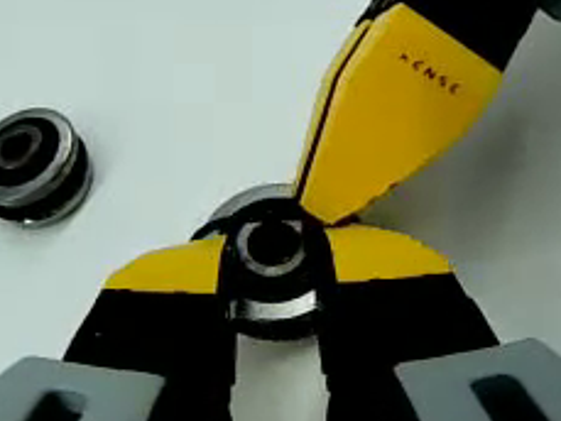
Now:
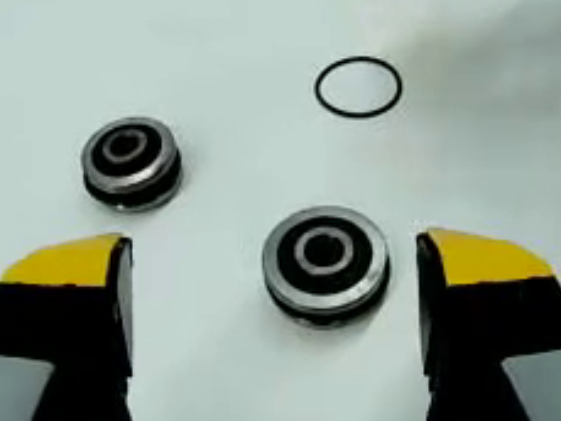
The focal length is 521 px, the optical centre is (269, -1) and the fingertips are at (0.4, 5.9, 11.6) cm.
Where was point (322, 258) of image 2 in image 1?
[270, 255]
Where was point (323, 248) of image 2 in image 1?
[269, 242]
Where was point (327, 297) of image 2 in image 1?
[284, 303]
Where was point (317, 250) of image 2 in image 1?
[262, 246]
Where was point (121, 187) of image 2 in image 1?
[19, 198]
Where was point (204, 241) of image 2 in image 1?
[121, 250]
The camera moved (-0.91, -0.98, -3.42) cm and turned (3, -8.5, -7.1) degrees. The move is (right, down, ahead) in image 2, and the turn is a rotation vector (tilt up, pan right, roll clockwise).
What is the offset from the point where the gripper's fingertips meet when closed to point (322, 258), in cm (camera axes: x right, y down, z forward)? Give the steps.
In image 1: (270, 255)
Lens distortion: too large to triangulate
Depth by eye ~ 15.2 cm
Right of the camera ~ 1.7 cm
Down from the camera ~ 8.3 cm
From the fingertips = (right, down, depth) - fingertips = (1.7, 8.3, 15.2) - (0.4, 5.9, 11.6) = (1.3, 2.4, 3.6) cm
Would closing now pinch that exact spot? no
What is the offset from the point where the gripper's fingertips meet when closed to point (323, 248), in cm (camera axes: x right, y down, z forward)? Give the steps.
In image 1: (269, 242)
Lens distortion: too large to triangulate
Depth by eye ~ 15.6 cm
Right of the camera ~ 1.8 cm
Down from the camera ~ 8.1 cm
From the fingertips = (right, down, depth) - fingertips = (1.8, 8.1, 15.6) - (0.4, 5.9, 11.6) = (1.4, 2.2, 4.0) cm
Would closing now pinch that exact spot? no
